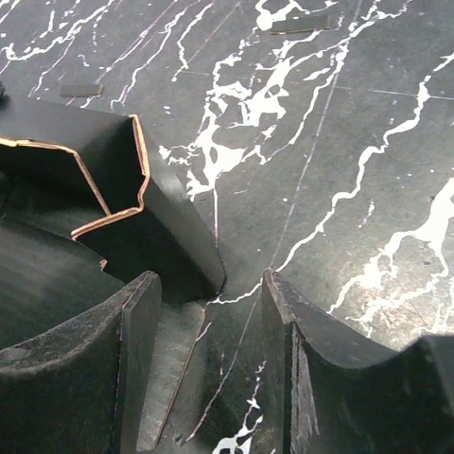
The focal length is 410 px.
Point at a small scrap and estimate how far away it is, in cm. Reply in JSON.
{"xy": [310, 23], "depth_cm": 20.8}
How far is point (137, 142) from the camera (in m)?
0.122
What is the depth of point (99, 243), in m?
0.131
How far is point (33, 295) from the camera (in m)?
0.211
